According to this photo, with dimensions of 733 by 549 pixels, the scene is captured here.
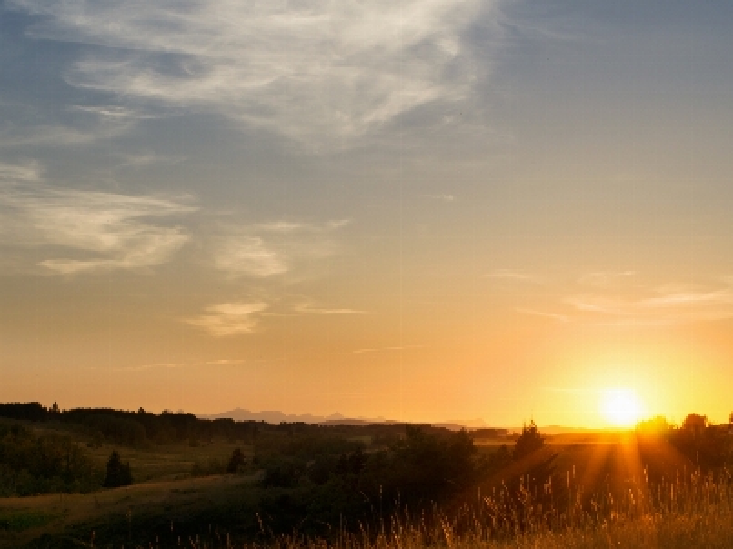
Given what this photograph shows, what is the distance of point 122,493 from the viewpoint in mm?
47358

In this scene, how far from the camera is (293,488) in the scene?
37630 millimetres

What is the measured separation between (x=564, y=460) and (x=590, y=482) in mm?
7201

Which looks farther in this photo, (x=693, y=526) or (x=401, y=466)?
(x=401, y=466)

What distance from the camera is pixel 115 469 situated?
7825 centimetres

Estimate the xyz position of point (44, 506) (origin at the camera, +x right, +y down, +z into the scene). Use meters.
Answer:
(-16.62, 11.98, 47.20)

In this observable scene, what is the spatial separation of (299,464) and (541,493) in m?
19.3

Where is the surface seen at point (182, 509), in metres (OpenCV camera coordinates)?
(-7.23, 9.27, 35.97)

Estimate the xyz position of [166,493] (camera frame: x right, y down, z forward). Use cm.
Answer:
(-934, 1024, 4272)

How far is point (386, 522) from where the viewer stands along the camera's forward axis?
2886 centimetres

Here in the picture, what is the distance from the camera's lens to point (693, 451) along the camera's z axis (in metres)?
32.6

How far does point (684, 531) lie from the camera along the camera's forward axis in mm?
11192

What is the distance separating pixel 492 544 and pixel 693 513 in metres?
3.18

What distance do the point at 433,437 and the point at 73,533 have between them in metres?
14.2

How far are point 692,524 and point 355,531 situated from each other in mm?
17164

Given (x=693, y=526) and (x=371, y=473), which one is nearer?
(x=693, y=526)

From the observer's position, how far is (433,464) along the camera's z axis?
106 feet

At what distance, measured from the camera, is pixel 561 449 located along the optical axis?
38.4 m

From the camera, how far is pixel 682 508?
16126 mm

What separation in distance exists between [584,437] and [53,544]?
36.9m
